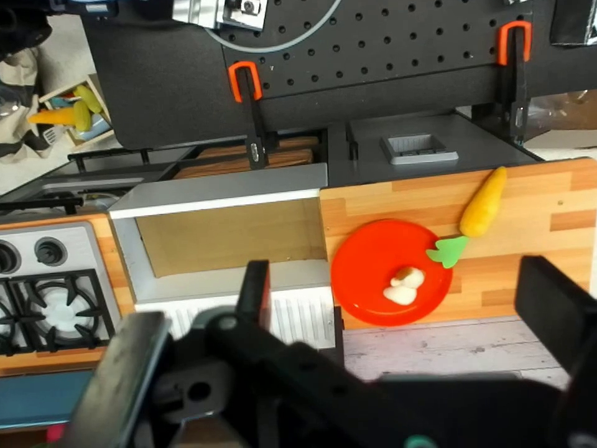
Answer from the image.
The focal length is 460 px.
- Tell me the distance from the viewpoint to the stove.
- Around 77.9 cm.
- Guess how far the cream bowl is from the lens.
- I can't answer that: there isn't a cream bowl in the photo.
